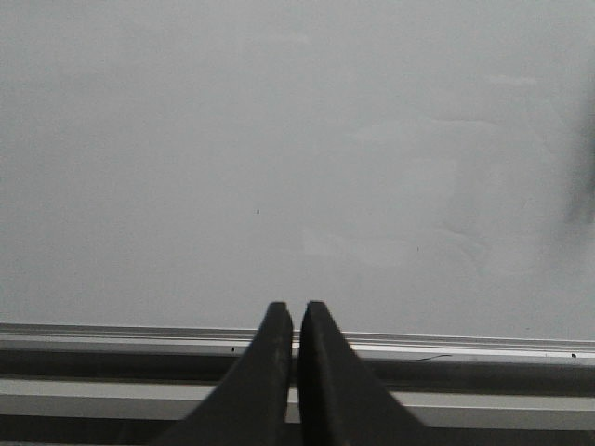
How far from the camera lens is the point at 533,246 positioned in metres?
0.29

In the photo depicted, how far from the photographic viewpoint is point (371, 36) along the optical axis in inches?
9.90

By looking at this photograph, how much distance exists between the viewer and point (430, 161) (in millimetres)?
275

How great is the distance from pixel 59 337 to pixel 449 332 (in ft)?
0.86

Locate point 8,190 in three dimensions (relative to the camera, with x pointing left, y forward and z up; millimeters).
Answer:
(172, 276, 8)

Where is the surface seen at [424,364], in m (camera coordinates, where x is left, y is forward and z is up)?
(-0.089, 0.324, -0.113)

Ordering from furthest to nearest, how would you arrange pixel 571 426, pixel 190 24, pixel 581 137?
pixel 571 426, pixel 581 137, pixel 190 24

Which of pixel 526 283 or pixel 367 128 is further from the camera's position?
pixel 526 283

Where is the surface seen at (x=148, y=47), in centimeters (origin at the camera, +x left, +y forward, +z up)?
(8.1, 25.1, 8.5)

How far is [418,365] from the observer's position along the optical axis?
1.068 feet

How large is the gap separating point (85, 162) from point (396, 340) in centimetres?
23.0

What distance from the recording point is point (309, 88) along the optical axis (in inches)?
10.21

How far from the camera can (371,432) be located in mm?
63

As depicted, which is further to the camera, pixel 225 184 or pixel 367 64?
pixel 225 184

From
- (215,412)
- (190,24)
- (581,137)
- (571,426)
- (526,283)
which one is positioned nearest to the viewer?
(215,412)

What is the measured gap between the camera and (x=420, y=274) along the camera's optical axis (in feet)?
0.98

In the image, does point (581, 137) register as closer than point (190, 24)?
No

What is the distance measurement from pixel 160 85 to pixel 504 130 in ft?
0.65

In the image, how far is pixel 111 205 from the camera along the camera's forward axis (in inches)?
11.00

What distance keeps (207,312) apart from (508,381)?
0.727 ft

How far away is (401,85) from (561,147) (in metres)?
0.10

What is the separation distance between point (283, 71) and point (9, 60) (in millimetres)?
149

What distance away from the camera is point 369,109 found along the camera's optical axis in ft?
0.87
